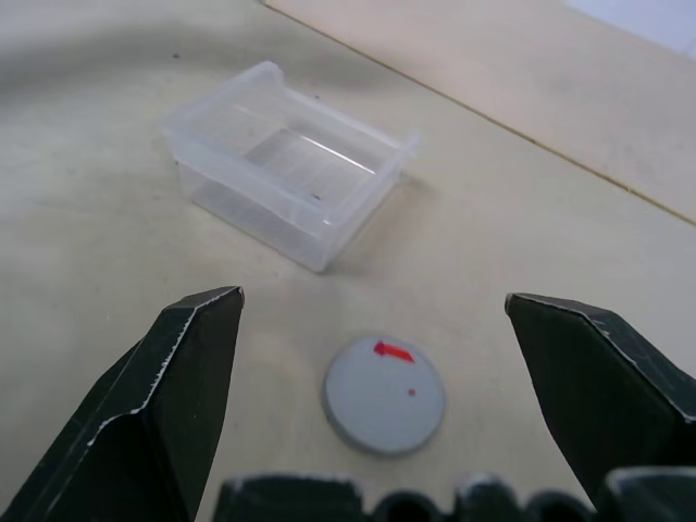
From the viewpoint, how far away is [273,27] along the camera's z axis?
0.373m

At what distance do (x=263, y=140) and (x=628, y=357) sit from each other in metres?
0.232

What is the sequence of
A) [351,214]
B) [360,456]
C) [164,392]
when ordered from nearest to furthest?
1. [164,392]
2. [360,456]
3. [351,214]

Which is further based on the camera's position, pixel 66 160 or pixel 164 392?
pixel 66 160

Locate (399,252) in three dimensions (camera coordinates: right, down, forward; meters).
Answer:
(0.030, -0.004, 0.221)

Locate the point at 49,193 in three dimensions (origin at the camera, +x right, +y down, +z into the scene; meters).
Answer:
(-0.142, -0.033, 0.207)

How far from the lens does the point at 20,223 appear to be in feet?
0.626

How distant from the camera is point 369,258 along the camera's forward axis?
0.707ft

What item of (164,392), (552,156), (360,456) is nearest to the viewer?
(164,392)

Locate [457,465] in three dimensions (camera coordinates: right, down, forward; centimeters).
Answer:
(4.1, 7.2, 15.1)

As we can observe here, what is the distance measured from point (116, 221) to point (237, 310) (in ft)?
0.446

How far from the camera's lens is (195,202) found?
0.220 metres

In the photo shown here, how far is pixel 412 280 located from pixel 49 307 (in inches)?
6.11

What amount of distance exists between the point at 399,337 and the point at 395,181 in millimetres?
110

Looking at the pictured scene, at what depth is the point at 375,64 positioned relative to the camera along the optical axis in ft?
1.178

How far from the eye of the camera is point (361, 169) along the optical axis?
26.0cm

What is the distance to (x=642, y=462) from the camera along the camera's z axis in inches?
2.47

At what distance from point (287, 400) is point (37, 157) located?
0.610 feet

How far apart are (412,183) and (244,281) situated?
0.123m

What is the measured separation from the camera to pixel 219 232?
211 millimetres

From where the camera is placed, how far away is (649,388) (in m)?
0.061

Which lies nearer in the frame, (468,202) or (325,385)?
(325,385)

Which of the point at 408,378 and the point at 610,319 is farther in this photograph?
the point at 408,378
